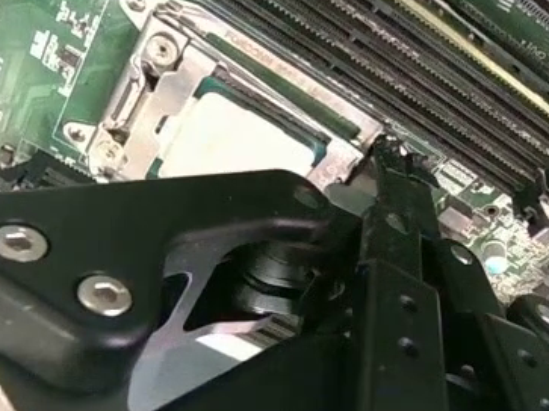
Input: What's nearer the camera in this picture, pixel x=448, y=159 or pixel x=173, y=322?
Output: Pixel x=173, y=322.
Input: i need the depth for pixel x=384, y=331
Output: ~3.2 inches.
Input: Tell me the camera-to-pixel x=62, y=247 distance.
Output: ~3.0 inches.
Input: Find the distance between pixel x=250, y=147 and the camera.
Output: ~7.3 inches.
